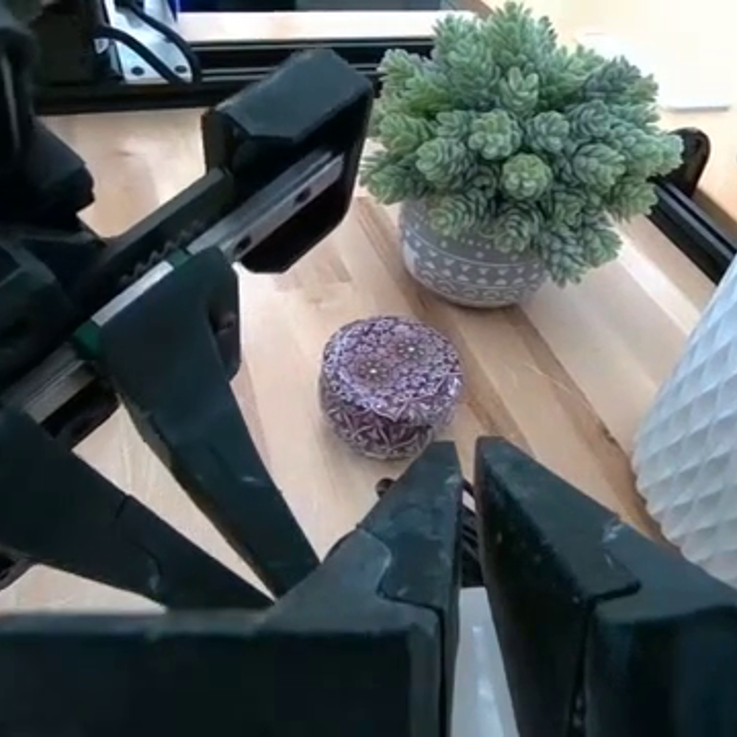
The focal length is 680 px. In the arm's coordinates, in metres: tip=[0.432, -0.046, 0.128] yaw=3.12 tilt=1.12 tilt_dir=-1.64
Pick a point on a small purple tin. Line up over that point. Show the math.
Small purple tin: at (389, 383)
Where the gripper would land: (393, 734)
Gap right in the image ~ -0.007 m
Gap up in the image ~ 0.119 m
Image right, in the arm's axes = (cos(yaw), sin(yaw)) = (cos(3.12), sin(3.12)) = (-1.000, 0.022)
Image up, in the arm's axes = (-sin(yaw), cos(yaw)) = (-0.022, -1.000)
Move = gap right * image right + gap up * image up = -0.007 * (-1.000, 0.022) + 0.119 * (-0.022, -1.000) = (0.004, -0.119) m
Target = tip + move = (0.432, -0.046) + (0.004, -0.119) = (0.436, -0.165) m
Length of the move = sqrt(0.004**2 + (-0.119)**2) = 0.119 m
Lined up before the move (within 0.02 m)? 0.119 >= 0.02, so no
